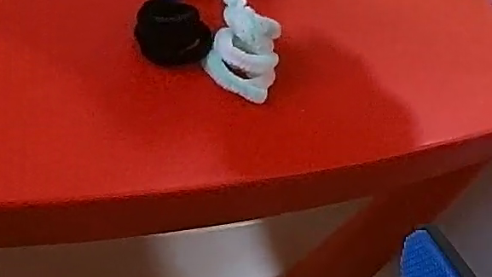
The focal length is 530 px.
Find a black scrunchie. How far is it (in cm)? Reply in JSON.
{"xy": [173, 35], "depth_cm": 24.8}
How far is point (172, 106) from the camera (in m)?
0.244
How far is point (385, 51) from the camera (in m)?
0.303
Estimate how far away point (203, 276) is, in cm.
67.6
